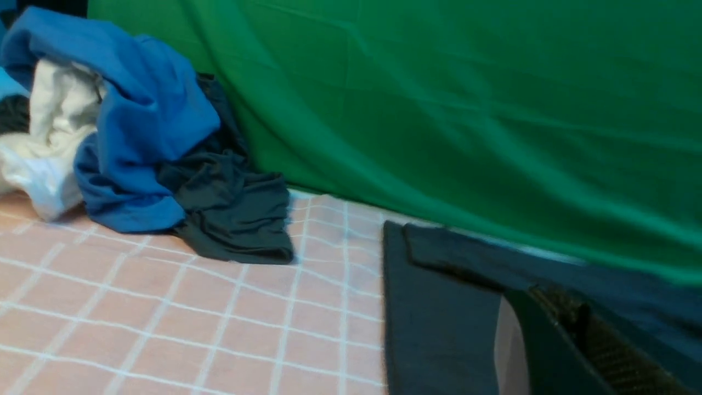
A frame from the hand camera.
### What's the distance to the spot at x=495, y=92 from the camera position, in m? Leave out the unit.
0.596

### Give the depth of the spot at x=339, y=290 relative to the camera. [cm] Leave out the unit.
47.4

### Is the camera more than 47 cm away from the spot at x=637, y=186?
yes

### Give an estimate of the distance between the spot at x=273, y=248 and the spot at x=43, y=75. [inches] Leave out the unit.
10.5

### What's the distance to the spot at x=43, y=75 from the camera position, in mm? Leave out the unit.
463

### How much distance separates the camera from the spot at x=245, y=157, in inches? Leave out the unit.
24.1

